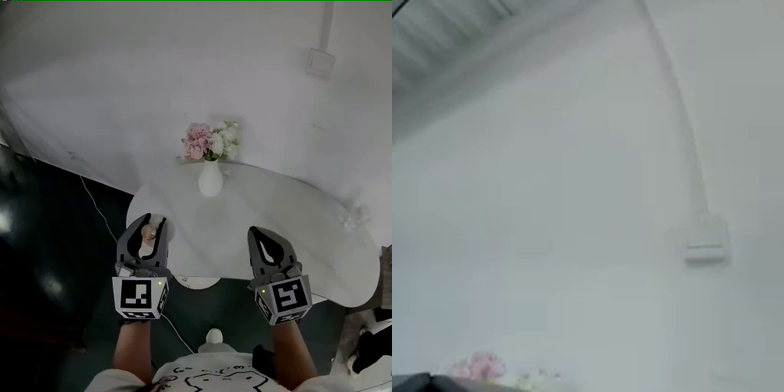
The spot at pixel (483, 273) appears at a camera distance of 82.3 cm.
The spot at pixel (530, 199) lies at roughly 87.5 cm from the camera.
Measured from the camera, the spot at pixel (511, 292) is 76.7 cm away.
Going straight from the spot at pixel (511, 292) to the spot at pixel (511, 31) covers 121.9 cm.
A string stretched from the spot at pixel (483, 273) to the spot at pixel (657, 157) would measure 58.0 cm.
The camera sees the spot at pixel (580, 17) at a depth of 113.4 cm.
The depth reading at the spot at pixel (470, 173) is 103.7 cm.
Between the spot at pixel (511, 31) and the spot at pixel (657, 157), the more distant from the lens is the spot at pixel (511, 31).
